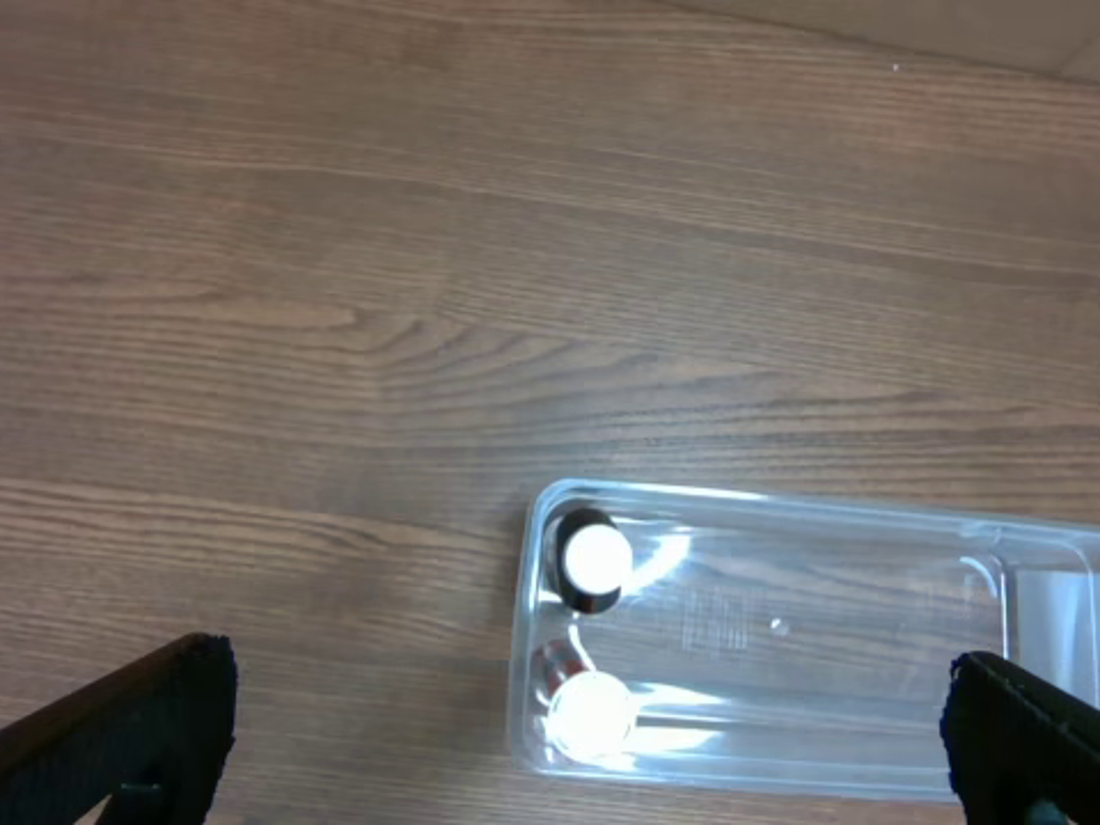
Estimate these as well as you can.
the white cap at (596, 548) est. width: 3 cm
